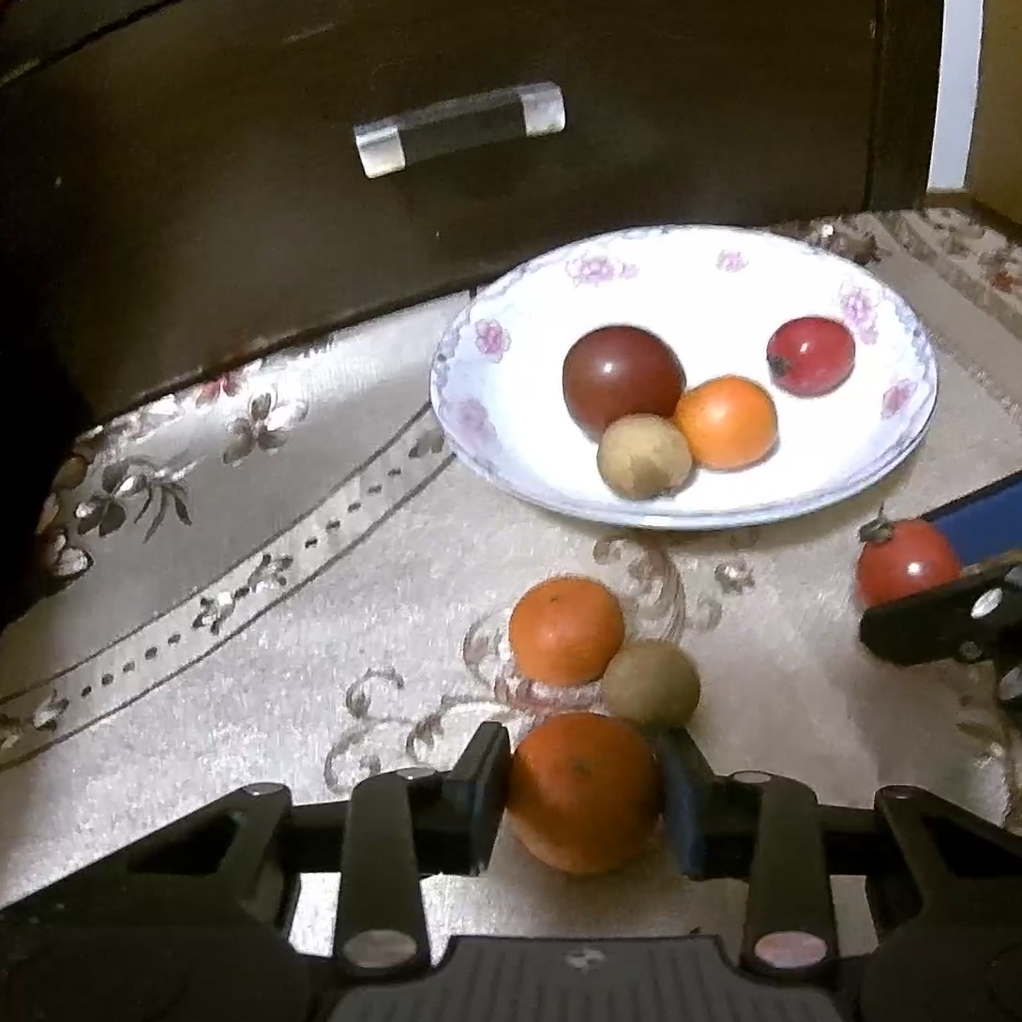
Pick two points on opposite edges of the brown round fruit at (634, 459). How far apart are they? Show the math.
Actual size ~ 2.9 cm
Opposite edges: (598, 471), (687, 443)
Size in the image = sqrt((687 - 598)**2 + (471 - 443)**2) = 93 px
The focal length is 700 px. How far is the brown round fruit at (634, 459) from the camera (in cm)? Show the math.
Distance from the camera = focal length * actual size / size in the image = 700 * 2.9 / 93 = 21.8 cm
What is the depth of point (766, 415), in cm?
21.3
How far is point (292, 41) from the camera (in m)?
0.20
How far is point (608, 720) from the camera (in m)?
0.14
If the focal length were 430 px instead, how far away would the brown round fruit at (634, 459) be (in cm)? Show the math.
Distance from the camera = focal length * actual size / size in the image = 430 * 2.9 / 93 = 13.4 cm
